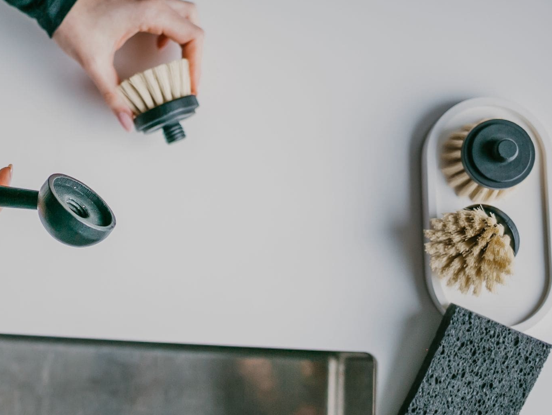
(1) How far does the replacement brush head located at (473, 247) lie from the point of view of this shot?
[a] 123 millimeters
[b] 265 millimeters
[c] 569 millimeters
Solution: [c]
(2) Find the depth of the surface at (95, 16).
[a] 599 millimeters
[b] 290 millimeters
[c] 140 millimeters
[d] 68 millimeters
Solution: [a]
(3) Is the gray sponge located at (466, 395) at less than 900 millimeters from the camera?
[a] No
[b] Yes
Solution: [b]
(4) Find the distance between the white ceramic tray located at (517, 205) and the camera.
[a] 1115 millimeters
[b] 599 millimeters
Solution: [b]
